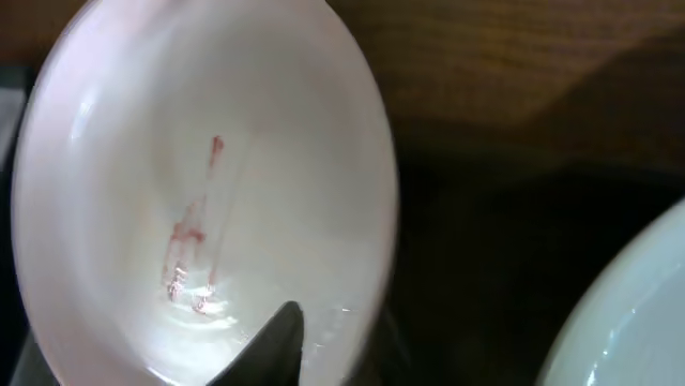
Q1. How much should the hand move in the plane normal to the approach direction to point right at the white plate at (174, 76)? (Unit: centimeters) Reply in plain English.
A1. In the gripper frame, pointing the fingers straight at the white plate at (174, 76) calls for a shift of 7.3 cm left and 5.4 cm up.

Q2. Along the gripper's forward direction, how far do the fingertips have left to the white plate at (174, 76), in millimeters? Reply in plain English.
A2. Only counting the approach direction, the white plate at (174, 76) is forward of the fingertip plane by 87 mm.

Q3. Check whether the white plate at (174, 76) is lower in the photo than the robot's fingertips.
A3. No.

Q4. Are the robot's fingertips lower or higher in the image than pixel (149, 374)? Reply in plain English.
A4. In the image, the robot's fingertips appear higher than pixel (149, 374).

